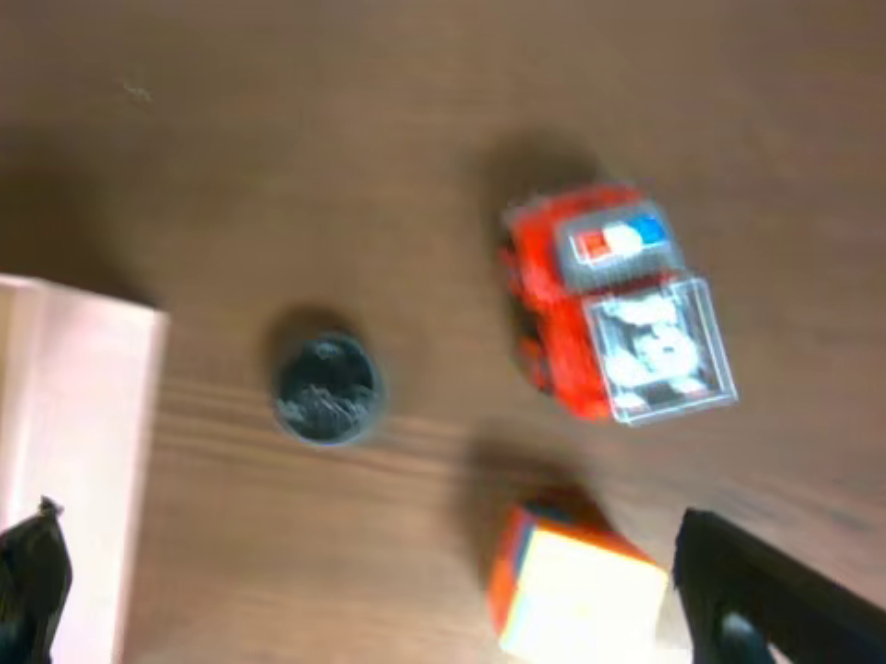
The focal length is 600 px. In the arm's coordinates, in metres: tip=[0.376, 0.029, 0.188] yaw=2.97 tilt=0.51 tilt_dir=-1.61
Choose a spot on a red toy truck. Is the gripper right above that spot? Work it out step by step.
Red toy truck: at (621, 338)
Spot straight below the gripper: (385, 432)
Gap right in the picture ≈ 0.084 m
Gap up in the picture ≈ 0.041 m
Picture right, in the arm's axes = (cos(yaw), sin(yaw)) = (cos(2.97), sin(2.97)) = (-0.985, 0.171)
Picture up, in the arm's axes = (-sin(yaw), cos(yaw)) = (-0.171, -0.985)
Move = gap right × picture right + gap up × picture up = 0.084 × (-0.985, 0.171) + 0.041 × (-0.171, -0.985) = (-0.090, -0.026) m
New position = tip + move = (0.376, 0.029) + (-0.090, -0.026) = (0.286, 0.003) m
Distance to move = √((-0.090)² + (-0.026)²) = 0.094 m
Lined up (within 0.02 m)? 0.094 ≥ 0.02, so no
